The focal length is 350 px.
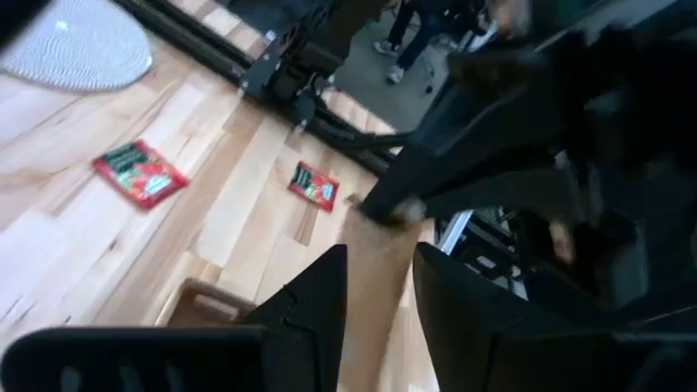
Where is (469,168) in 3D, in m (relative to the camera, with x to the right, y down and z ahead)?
(0.046, -0.012, 0.135)

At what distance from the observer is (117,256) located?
32.9 cm

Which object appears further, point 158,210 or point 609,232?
point 158,210

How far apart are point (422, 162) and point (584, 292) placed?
0.110m

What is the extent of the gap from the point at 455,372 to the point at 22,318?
0.339 metres

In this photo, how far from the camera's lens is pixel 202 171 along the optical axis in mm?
438

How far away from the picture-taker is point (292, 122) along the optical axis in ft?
1.947

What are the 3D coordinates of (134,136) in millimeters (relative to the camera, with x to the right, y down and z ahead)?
(-252, -73, 408)

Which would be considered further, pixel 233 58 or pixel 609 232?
pixel 233 58

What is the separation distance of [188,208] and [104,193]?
0.082 metres

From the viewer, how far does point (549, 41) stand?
0.380 feet

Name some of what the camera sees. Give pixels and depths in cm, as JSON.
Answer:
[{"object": "beige sachet", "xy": [380, 233], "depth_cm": 14.2}]

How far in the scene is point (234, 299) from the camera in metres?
0.306

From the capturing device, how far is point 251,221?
1.439ft

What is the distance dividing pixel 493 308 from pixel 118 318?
33.9cm

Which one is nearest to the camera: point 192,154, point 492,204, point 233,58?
point 492,204

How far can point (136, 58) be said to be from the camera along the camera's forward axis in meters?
0.466

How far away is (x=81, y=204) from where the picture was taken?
0.336 metres
